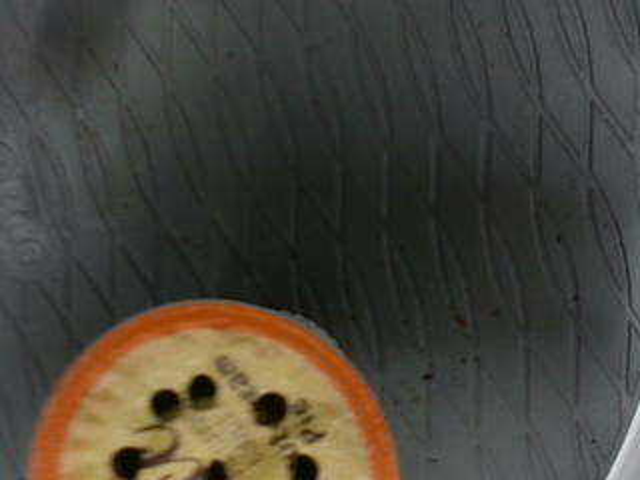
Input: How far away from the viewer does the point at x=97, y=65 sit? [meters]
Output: 0.128
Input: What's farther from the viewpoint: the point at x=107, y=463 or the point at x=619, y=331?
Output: point at x=619, y=331
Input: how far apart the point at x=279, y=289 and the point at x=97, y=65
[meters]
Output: 0.060
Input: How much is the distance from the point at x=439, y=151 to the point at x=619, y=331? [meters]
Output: 0.050
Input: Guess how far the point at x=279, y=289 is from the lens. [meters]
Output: 0.126
